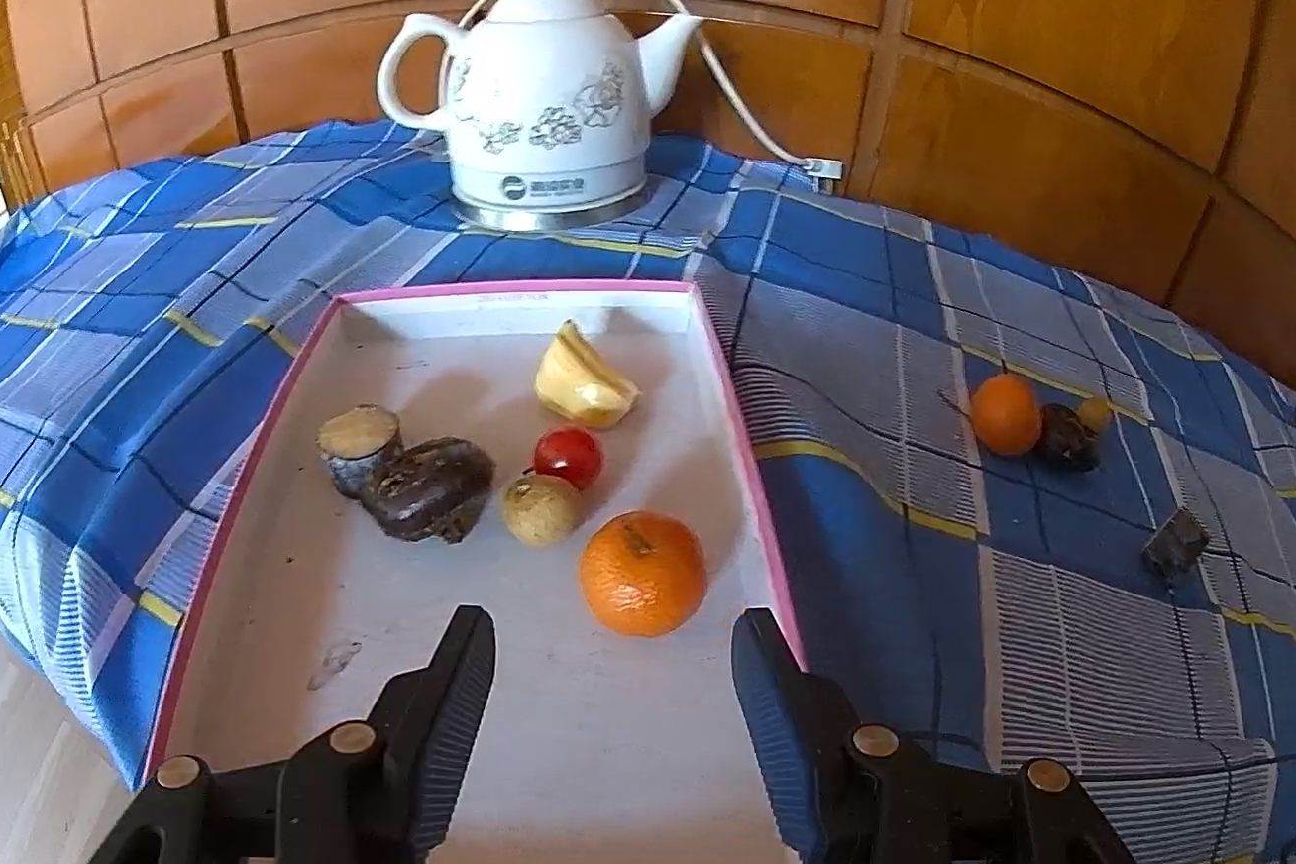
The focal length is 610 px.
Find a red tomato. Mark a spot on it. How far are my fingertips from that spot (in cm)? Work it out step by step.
Where the fingertips would meet: pixel (609, 619), depth ~ 13.1 cm
Red tomato: pixel (568, 452), depth ~ 22.4 cm
Ahead = object depth - fingertip depth = 22.4 - 13.1 = 9.3 cm
Right of the fingertips ~ -1.5 cm
Down from the fingertips ~ -3.8 cm
Total distance = sqrt(ahead**2 + right**2 + down**2) = sqrt(9.3**2 + (-1.5)**2 + (-3.8)**2) = 10.2 cm
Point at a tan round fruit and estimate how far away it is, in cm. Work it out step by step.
Pixel: (541, 510)
Edges: (501, 509), (580, 509)
Span in pixels = 580 - 501 = 79 px
Physical span ~ 2.7 cm
Distance from the camera = focal length * physical span / span in pixels = 610 * 2.7 / 79 = 20.8 cm
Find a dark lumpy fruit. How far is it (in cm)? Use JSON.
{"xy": [436, 487], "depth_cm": 19.6}
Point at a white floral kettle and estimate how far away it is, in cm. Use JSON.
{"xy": [552, 98], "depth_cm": 33.9}
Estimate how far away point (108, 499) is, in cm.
19.8
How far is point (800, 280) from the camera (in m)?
0.364
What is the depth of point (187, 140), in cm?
65.4
